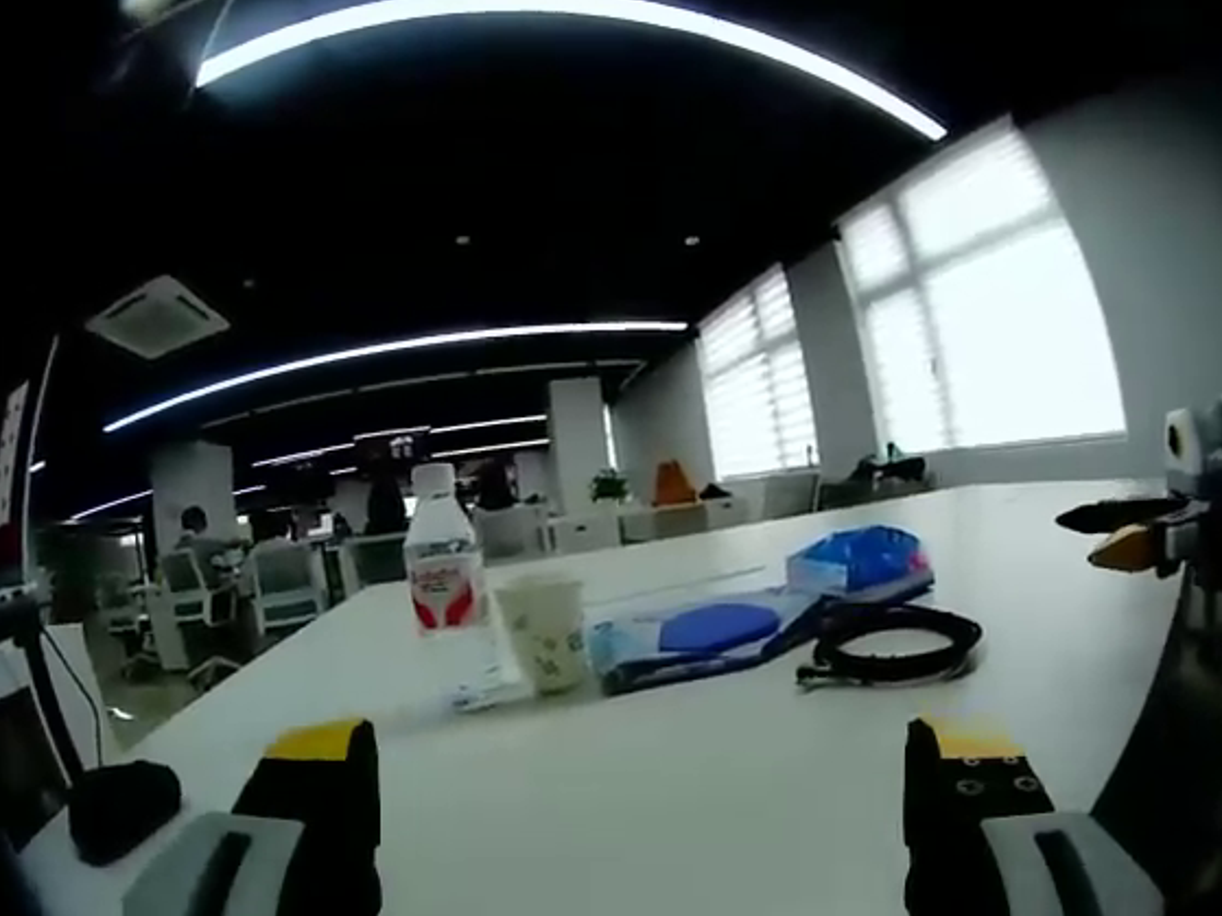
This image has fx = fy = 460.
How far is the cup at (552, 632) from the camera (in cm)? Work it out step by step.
Physical size ~ 5.4 cm
Edge pixels: (510, 637), (582, 629)
Size in the image = sqrt((582 - 510)**2 + (637 - 629)**2) = 72 px
Depth = focal length * physical size / size in the image = 460 * 5.4 / 72 = 34.5 cm
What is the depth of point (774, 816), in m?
0.16
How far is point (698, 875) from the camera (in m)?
0.13
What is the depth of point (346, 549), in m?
2.46
